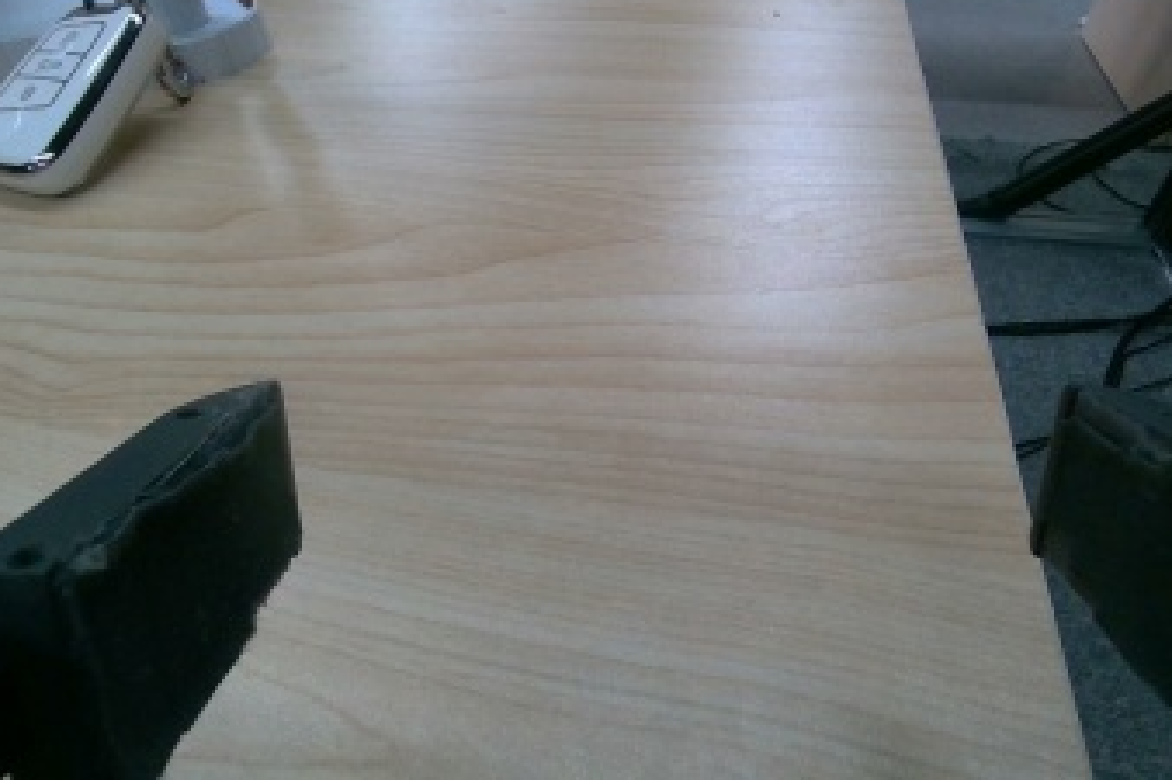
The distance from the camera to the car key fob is 217 millimeters.
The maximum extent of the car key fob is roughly 67 millimeters.
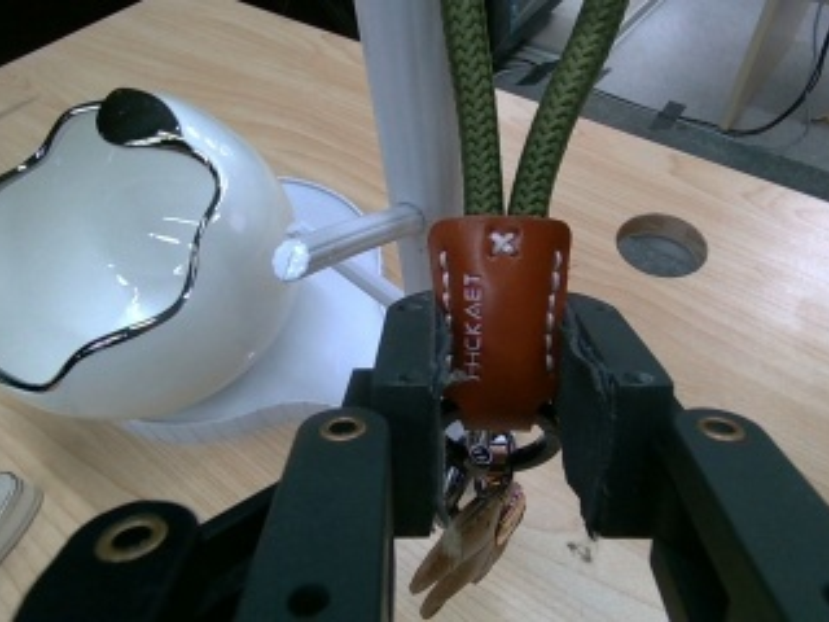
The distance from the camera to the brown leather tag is 87 millimeters.
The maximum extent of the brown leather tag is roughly 34 millimeters.
